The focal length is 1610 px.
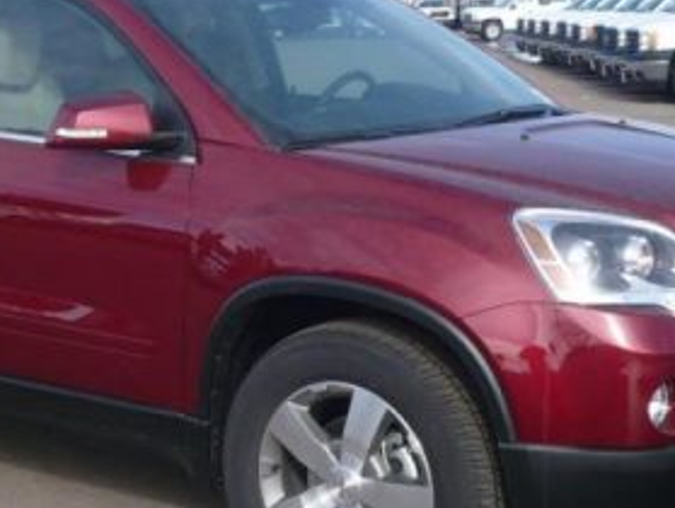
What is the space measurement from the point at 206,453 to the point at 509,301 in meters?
1.09

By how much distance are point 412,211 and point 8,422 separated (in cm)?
264

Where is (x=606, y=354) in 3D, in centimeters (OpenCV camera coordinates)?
(63, 23, 384)

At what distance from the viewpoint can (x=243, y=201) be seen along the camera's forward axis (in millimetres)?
4320

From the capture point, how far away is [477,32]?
170 feet

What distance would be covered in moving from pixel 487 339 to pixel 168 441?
1118 mm

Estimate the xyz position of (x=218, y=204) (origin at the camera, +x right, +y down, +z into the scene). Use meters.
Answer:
(-0.32, -0.13, 4.36)

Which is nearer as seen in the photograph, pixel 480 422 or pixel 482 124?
pixel 480 422

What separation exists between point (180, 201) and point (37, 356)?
0.72 meters

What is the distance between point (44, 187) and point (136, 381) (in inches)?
24.9

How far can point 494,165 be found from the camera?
4.26m

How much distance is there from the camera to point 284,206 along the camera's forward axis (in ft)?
13.9

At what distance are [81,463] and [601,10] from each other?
26.1 meters

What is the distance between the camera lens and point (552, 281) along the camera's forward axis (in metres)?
3.91

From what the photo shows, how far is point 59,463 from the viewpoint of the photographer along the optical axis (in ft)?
18.7

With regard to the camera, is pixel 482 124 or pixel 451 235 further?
pixel 482 124

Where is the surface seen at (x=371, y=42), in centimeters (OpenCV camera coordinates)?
(11, -69, 525)

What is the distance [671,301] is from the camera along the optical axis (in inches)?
155

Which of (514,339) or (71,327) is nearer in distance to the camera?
(514,339)

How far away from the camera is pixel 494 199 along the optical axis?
159 inches

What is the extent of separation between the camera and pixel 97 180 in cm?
458
